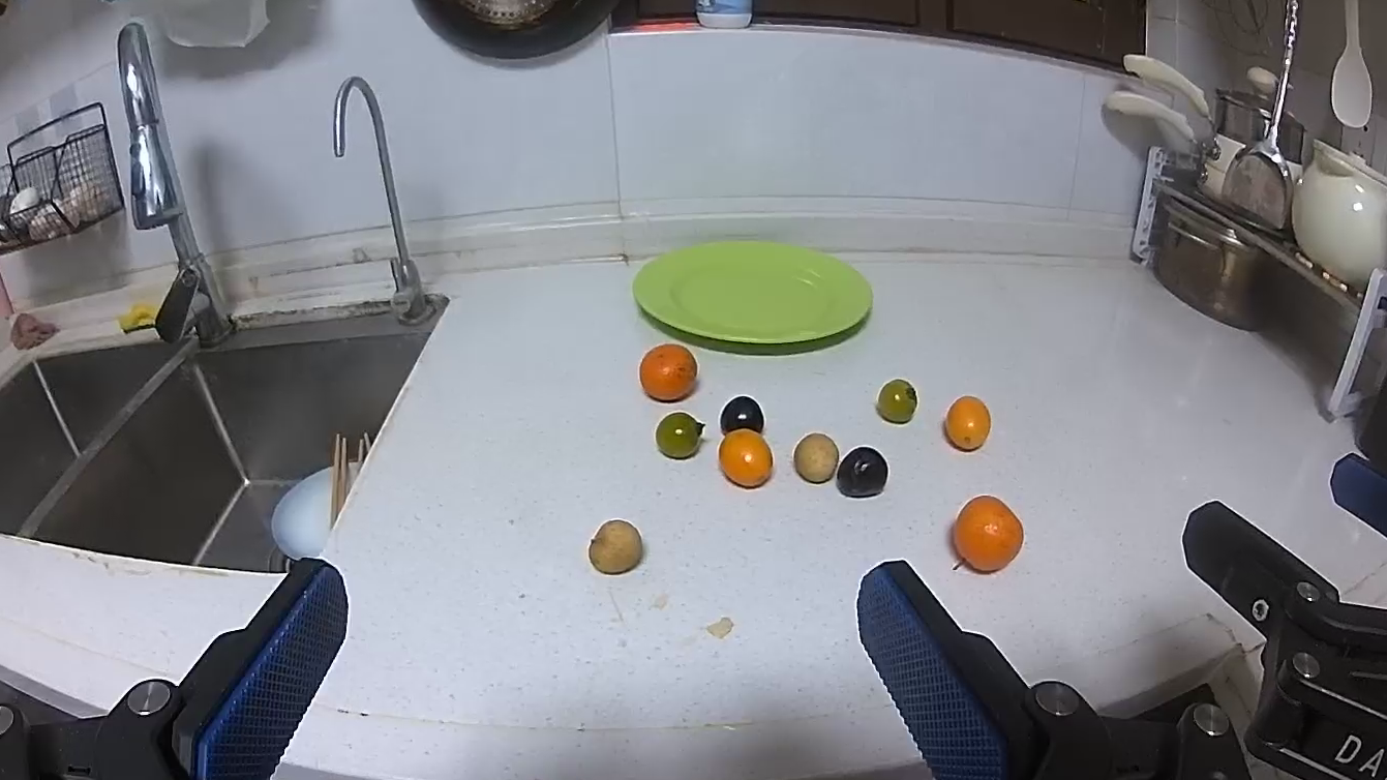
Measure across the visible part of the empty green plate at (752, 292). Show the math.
True span ≈ 21.5 cm
Edges: (632, 297), (872, 297)
Apparent span = 872 - 632 = 240 px
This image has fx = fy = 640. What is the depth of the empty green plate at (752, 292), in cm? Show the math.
Distance = focal length × true span / apparent span = 640 × 21.5 / 240 = 57.3 cm
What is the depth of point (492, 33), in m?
0.541
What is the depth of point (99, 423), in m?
0.745
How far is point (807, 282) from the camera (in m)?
0.581
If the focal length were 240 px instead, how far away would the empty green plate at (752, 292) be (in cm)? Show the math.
Distance = focal length × true span / apparent span = 240 × 21.5 / 240 = 21.5 cm
